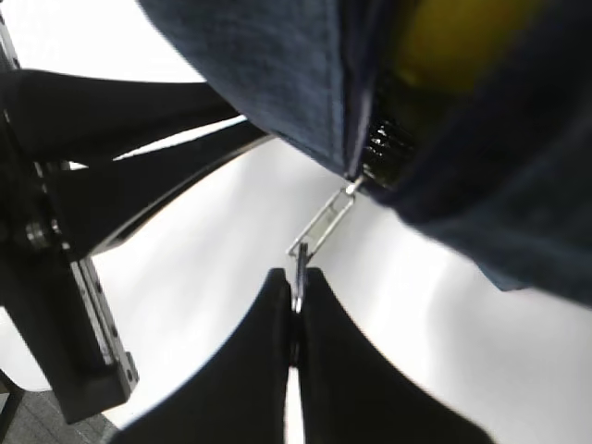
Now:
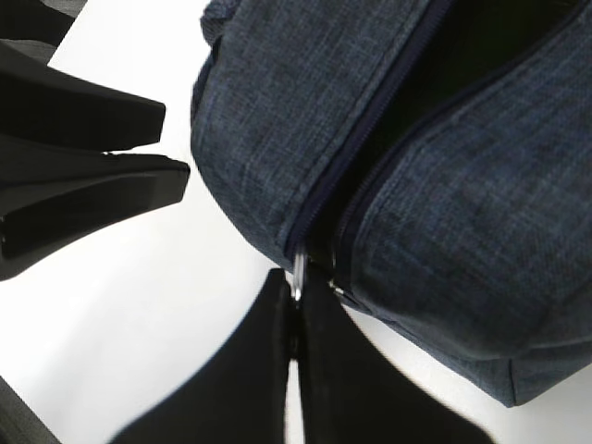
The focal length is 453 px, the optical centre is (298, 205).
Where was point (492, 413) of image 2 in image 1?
[478, 316]
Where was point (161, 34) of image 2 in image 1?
out of view
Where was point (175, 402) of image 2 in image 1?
on the gripper
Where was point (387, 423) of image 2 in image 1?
on the gripper
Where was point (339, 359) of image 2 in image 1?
on the gripper
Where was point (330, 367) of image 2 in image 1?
on the gripper
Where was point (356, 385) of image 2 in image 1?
on the gripper
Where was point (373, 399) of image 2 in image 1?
on the gripper
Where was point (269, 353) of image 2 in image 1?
on the gripper
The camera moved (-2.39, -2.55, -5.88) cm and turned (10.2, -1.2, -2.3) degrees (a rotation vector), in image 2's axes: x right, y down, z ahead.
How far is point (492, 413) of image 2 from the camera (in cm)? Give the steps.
Match in image 1: (478, 316)
Lens distortion: small
Without the rotation = (478, 316) rotated by (-10.2, 1.2, 2.3) degrees = (495, 416)
Shift in x = 495 - 492 = 3 px, too small to triangulate
Estimated depth ~ 24.5 cm
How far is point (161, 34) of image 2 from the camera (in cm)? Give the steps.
Match in image 1: out of view, so can't triangulate
Estimated depth ~ 52.2 cm
